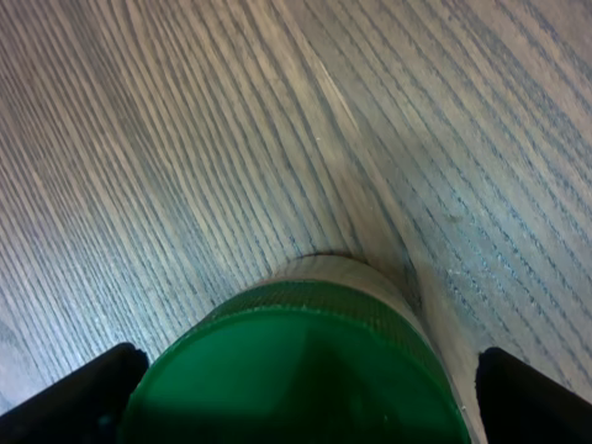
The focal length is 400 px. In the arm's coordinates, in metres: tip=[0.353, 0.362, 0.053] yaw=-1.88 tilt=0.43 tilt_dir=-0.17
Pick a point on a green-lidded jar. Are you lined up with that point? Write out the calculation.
Green-lidded jar: pixel (305, 365)
Going straight down, the gripper lands at: (318, 367)
Error right in the image: about -0.001 m
Error up in the image: about 0.009 m
Image right, in the arm's axes = (cos(yaw), sin(yaw)) = (cos(-1.88), sin(-1.88)) = (-0.304, -0.953)
Image up, in the arm's axes = (-sin(yaw), cos(yaw)) = (0.953, -0.304)
Move = error right * image right + error up * image up = -0.001 * (-0.304, -0.953) + 0.009 * (0.953, -0.304) = (0.009, -0.002) m
New position = tip + move = (0.353, 0.362) + (0.009, -0.002) = (0.362, 0.360) m
Length of the move = sqrt(0.009^2 + (-0.002)^2) = 0.009 m
Lined up (within 0.02 m)? 0.009 < 0.02, so yes
